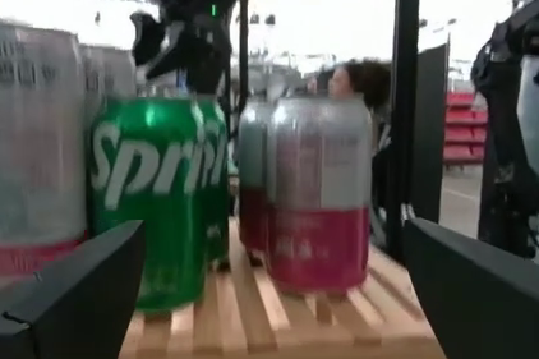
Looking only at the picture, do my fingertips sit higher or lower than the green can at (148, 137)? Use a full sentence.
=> The fingertips are lower in the picture.
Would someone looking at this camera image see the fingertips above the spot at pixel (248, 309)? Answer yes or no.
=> Yes.
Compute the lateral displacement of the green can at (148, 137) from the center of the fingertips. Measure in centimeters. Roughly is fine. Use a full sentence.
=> The lateral shift required before the jaws line up with the green can at (148, 137) is 6 centimeters left.
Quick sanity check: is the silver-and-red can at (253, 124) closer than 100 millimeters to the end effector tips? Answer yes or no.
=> no
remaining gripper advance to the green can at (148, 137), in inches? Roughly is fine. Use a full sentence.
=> The approach depth from the fingertips to the green can at (148, 137) is about 4 inches.
